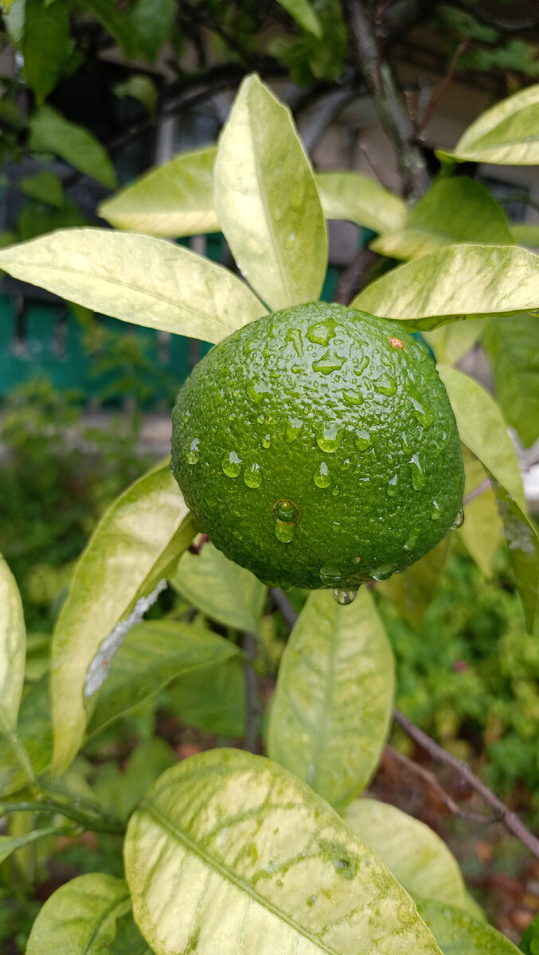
object width the green citrus fruit @ (318, 449) ... 0.058 m
deeper object, the green citrus fruit @ (318, 449) vs the brown branch @ (437, 787) ... The brown branch
distance from camera to the green leaf @ (108, 593) ... 0.185 m
